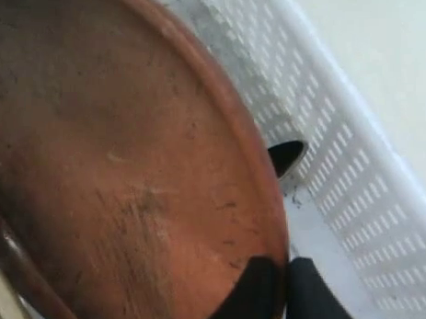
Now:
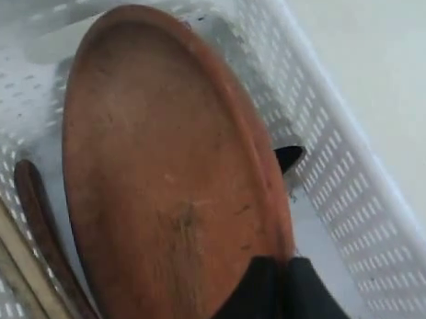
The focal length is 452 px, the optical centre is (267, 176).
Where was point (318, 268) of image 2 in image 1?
[327, 279]
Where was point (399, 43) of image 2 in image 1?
[412, 26]
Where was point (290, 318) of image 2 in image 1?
on the gripper
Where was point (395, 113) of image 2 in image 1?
[409, 103]
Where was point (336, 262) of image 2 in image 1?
[347, 271]
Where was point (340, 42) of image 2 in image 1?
[347, 26]
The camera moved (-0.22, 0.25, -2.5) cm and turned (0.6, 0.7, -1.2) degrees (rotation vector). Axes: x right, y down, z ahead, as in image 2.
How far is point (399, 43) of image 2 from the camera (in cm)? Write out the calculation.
In image 1: (412, 26)
Lens distortion: small
Corrected for the turn = (412, 26) rotated by (-0.6, -0.7, 1.2) degrees = (408, 35)
Shift in x = 408 - 399 = 9 px, too small to triangulate
Estimated depth ~ 28.0 cm
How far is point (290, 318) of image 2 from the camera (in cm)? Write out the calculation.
In image 1: it moves with the camera, so can't triangulate
Estimated depth ~ 9.4 cm
